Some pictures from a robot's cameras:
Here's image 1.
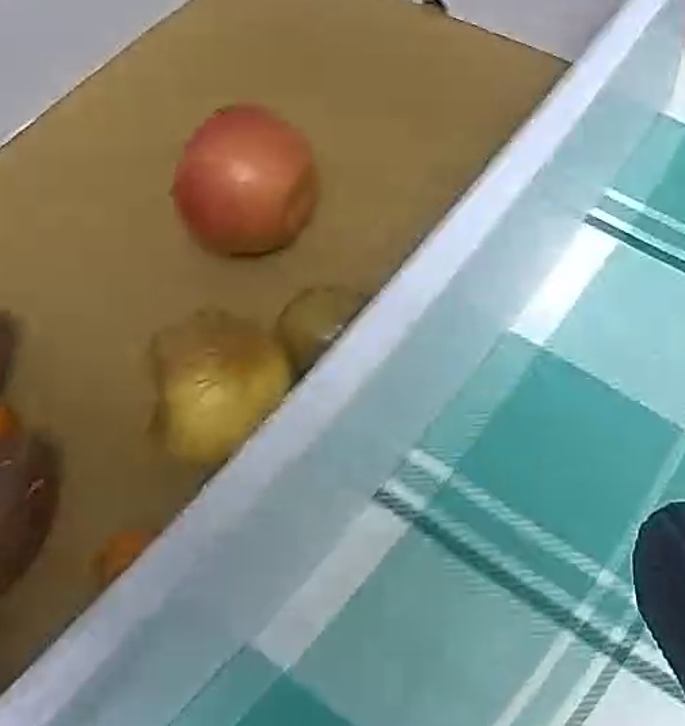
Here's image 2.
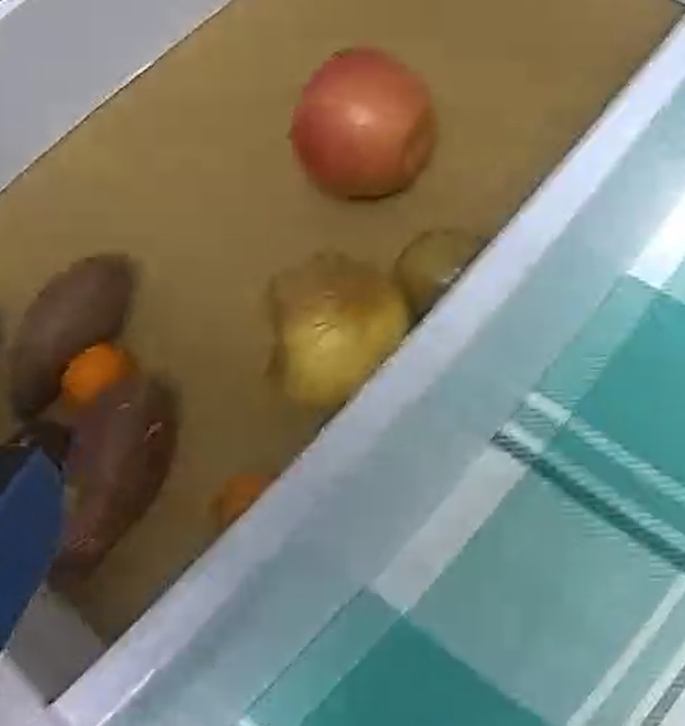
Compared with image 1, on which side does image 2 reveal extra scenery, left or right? Left
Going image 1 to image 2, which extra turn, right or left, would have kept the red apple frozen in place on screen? Right
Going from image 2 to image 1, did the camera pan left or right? Right
